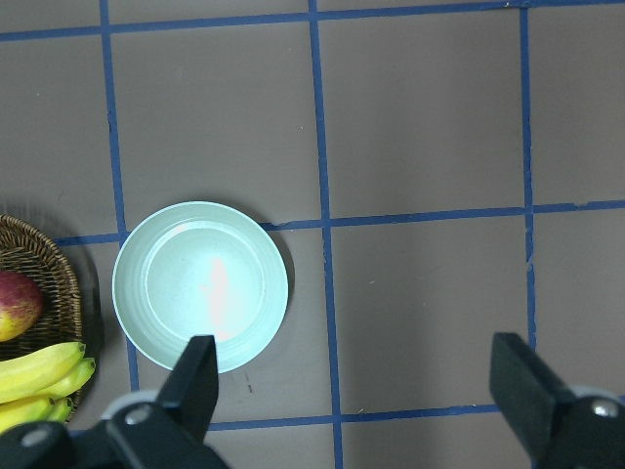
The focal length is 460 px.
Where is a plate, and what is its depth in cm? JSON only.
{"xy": [198, 271], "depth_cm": 53.0}
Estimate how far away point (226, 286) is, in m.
0.532
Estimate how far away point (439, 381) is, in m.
0.547
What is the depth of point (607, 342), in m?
0.547
